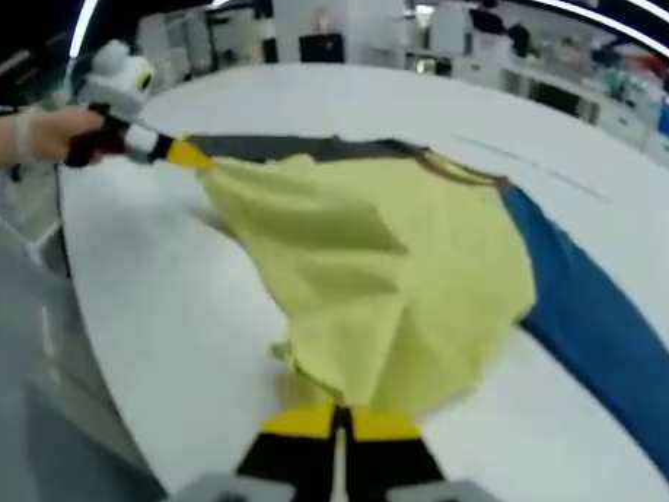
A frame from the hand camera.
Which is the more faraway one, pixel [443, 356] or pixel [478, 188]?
pixel [478, 188]
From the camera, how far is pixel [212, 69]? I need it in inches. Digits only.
185.2
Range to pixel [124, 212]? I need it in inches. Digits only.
13.9
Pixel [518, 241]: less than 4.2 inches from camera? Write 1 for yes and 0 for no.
0
